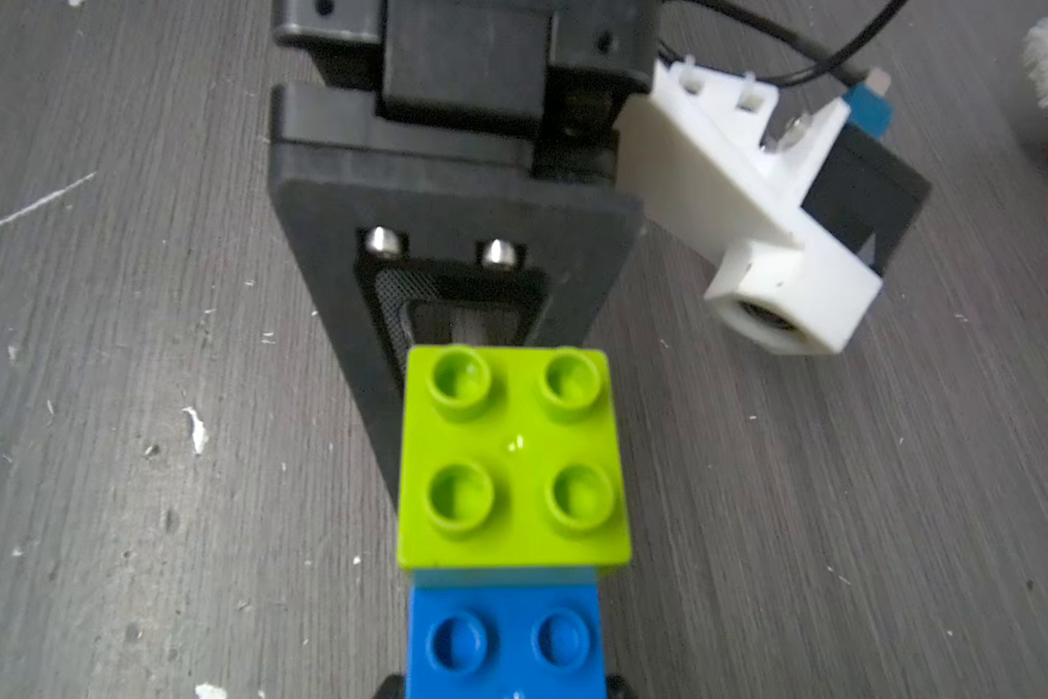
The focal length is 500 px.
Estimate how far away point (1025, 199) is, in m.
0.260
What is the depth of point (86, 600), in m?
0.141
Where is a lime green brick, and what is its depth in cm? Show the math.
Pixel: (510, 469)
Edge pixels: (513, 348), (513, 568)
Size in pixels = 568 - 348 = 220 px
Actual size: about 3.2 cm
Depth = focal length * actual size / size in pixels = 500 * 3.2 / 220 = 7.3 cm
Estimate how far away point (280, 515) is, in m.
0.156
